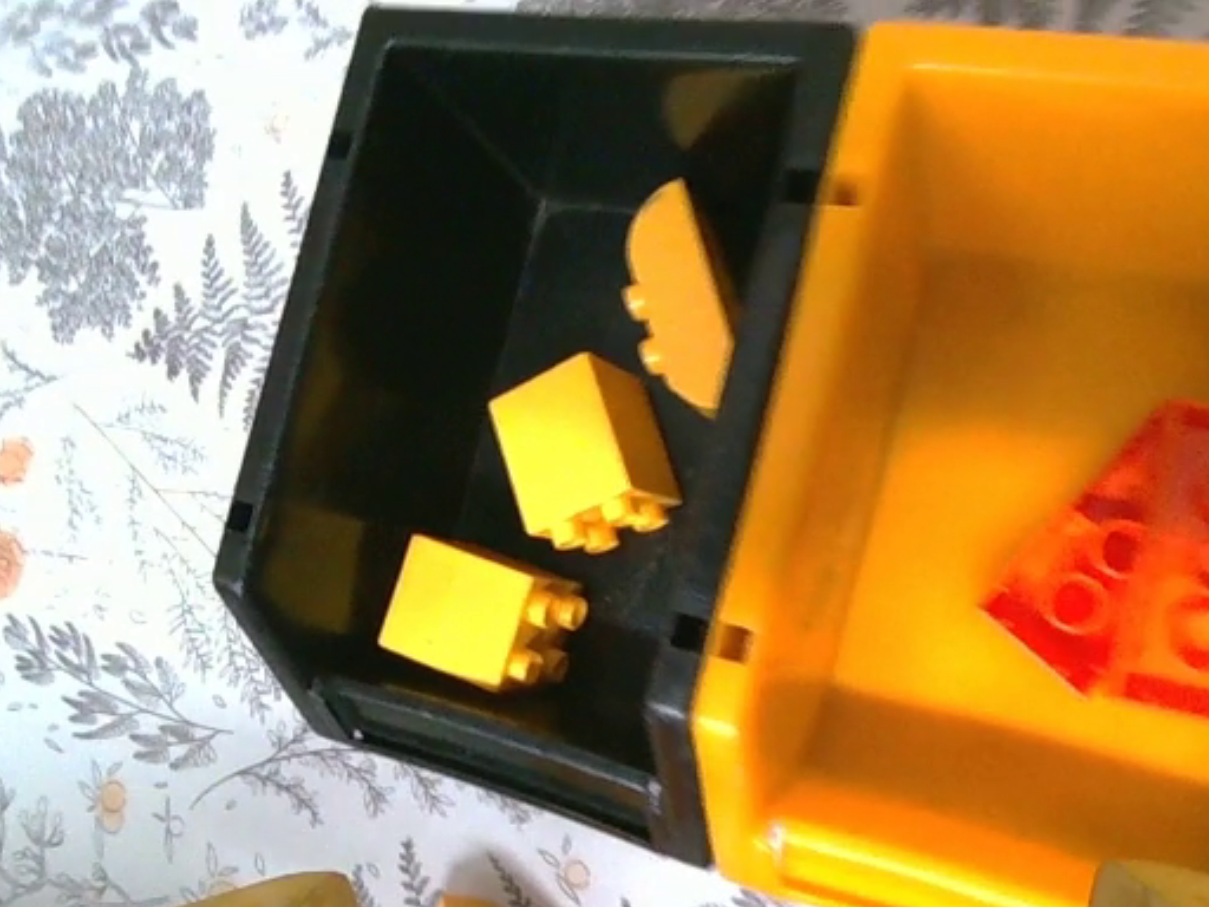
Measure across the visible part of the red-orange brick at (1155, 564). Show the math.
Real span ≈ 6.3 cm
Endpoints: (1126, 700), (1191, 402)
Span in the image = √((1191 - 1126)² + (700 - 402)²) = 305 px
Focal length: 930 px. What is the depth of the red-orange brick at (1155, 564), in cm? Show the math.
Depth = focal length × real span / span in the image = 930 × 6.3 / 305 = 19.2 cm
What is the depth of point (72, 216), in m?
0.347
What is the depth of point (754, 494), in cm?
17.4
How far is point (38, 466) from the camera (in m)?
0.339
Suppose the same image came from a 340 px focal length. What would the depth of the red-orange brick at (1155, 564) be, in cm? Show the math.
Depth = focal length × real span / span in the image = 340 × 6.3 / 305 = 7.0 cm
